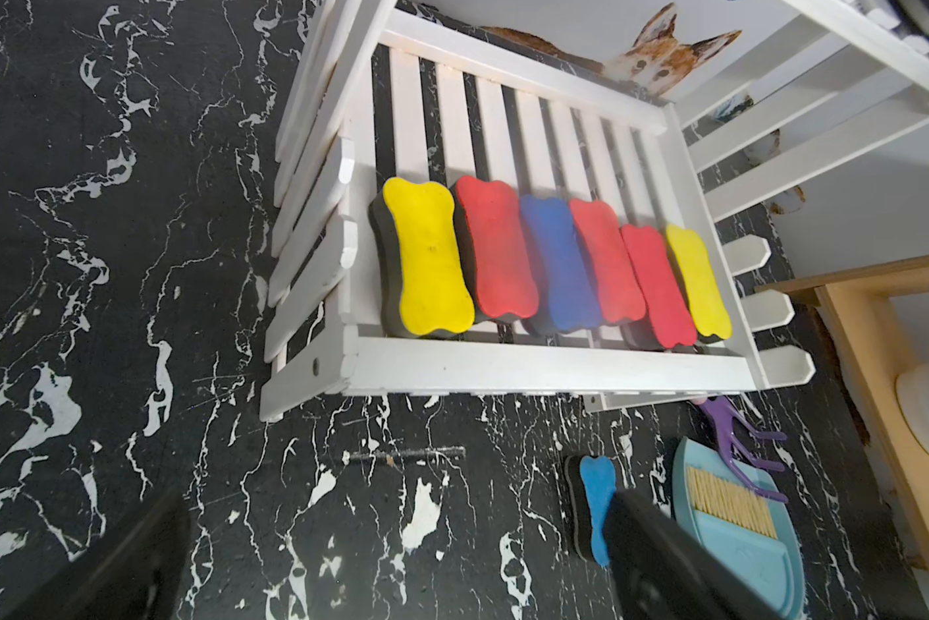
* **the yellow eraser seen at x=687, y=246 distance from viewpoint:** 29 centimeters
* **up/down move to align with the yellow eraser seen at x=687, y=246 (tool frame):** Down by 3 centimeters
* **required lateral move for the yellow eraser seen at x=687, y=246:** Right
